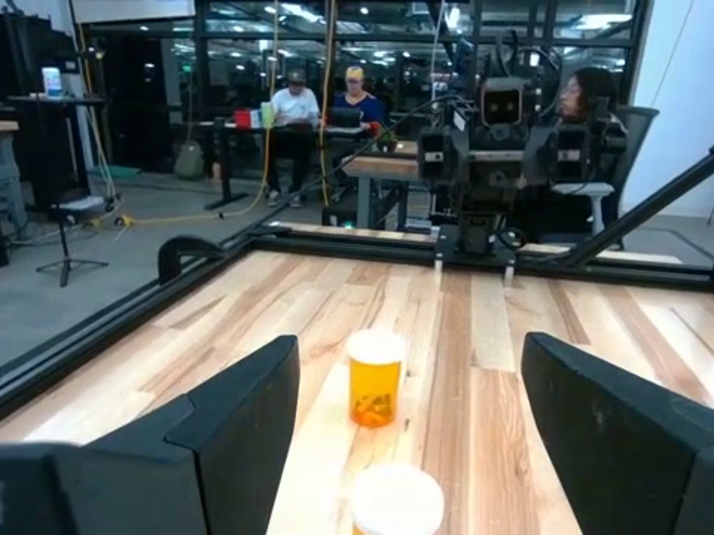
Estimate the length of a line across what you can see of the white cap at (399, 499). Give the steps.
Actual span ≈ 4.5 cm
Edge pixels: (350, 499), (444, 499)
Apparent span = 444 − 350 = 94 px
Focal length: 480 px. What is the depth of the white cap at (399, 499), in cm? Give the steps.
Depth = focal length × actual span / apparent span = 480 × 4.5 / 94 = 23.0 cm
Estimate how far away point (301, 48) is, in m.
4.02
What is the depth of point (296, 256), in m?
0.79
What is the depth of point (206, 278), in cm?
66.7
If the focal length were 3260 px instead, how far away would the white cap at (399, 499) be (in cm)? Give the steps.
Depth = focal length × actual span / apparent span = 3260 × 4.5 / 94 = 156.1 cm
